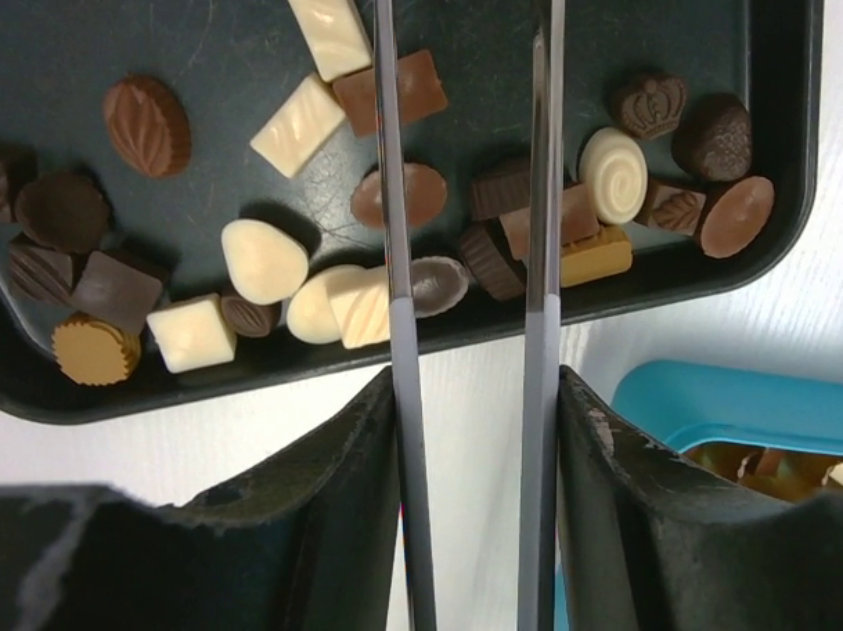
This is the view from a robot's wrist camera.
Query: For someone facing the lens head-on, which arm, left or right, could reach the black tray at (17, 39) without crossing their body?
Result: right
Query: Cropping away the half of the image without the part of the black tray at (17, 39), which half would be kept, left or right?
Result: left
